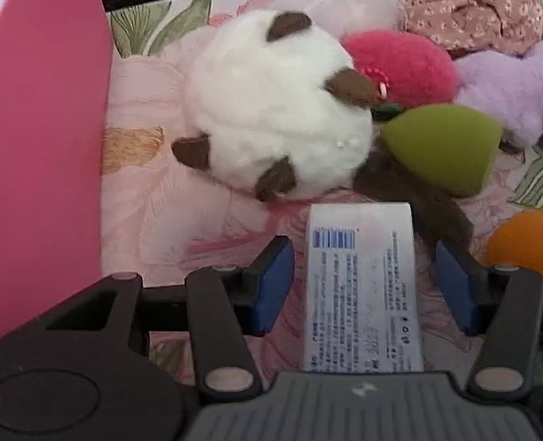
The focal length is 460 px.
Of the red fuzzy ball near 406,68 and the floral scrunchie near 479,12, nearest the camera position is the red fuzzy ball.
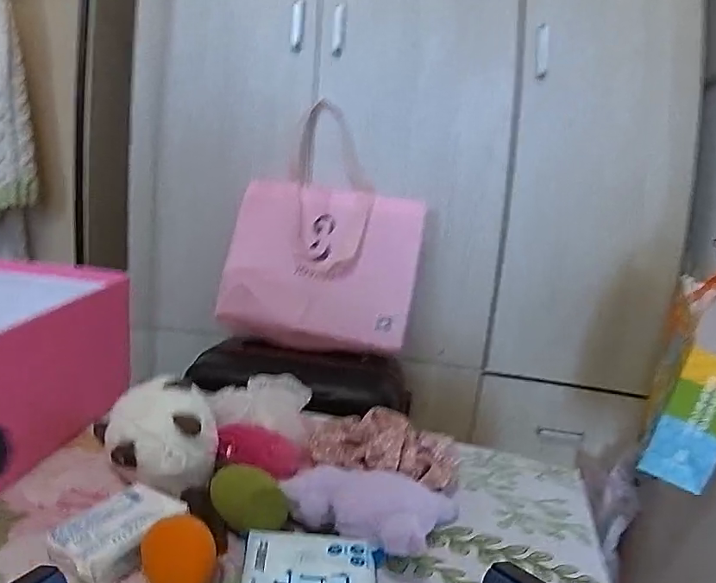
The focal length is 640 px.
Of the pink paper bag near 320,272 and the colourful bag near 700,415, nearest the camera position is the colourful bag.
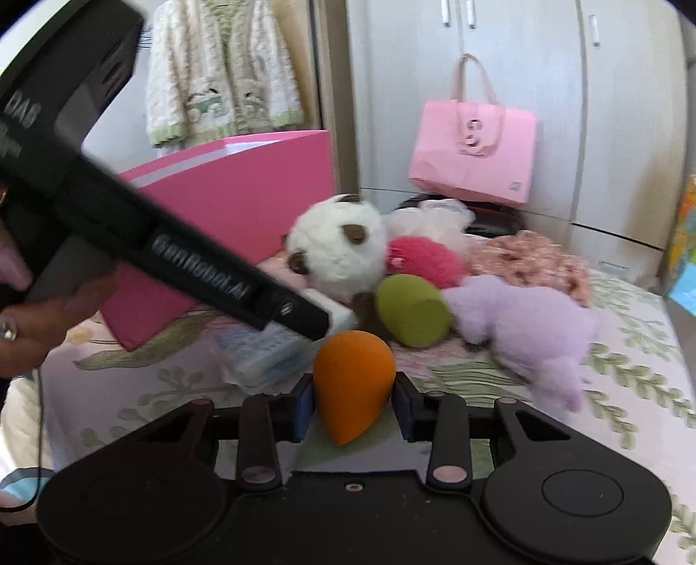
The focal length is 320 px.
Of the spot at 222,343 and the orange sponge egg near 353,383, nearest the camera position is the orange sponge egg near 353,383.
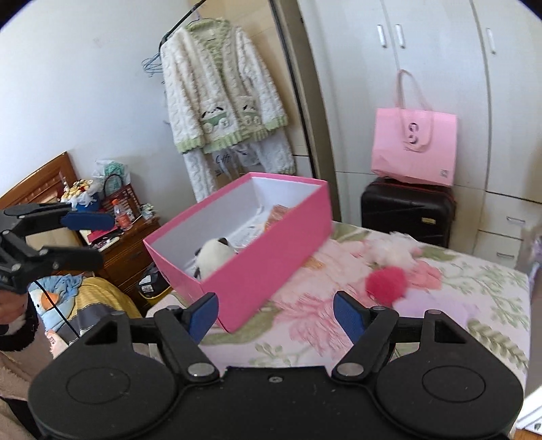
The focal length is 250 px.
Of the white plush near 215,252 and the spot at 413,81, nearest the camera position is the white plush near 215,252.
